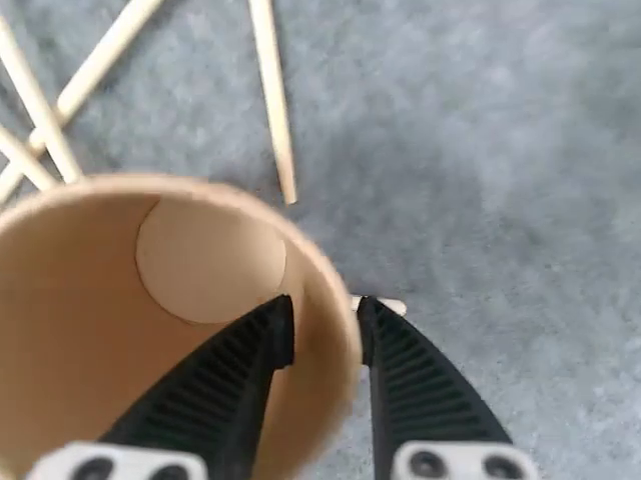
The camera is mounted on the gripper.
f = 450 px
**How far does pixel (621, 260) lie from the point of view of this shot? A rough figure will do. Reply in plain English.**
It's roughly 19 cm from the lens.

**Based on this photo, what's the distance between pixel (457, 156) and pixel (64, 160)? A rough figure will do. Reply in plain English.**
Straight line: 13 cm.

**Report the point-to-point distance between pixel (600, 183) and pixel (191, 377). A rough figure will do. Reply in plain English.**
It comes to 17 cm.

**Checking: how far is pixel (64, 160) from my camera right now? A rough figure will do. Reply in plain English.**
15 cm from the camera.

